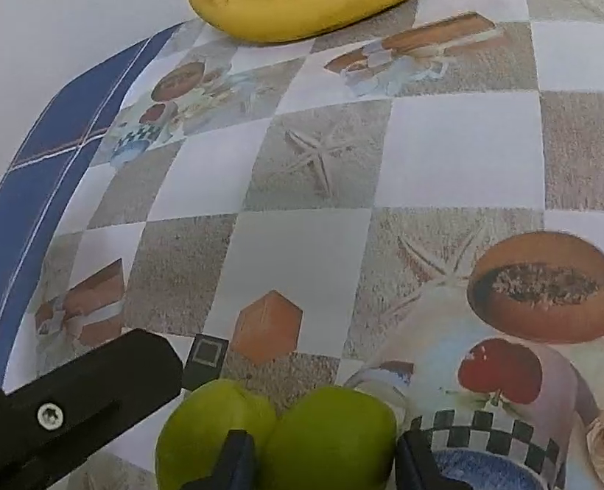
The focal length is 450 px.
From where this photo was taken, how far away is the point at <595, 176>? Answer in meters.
Maybe 0.140m.
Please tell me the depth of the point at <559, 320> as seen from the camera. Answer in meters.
I'd estimate 0.124m.
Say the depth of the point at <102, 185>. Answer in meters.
0.303m.
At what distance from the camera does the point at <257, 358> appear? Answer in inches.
About 6.7in.
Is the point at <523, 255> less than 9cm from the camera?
no
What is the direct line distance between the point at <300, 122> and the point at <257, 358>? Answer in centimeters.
My estimate is 12.3cm.
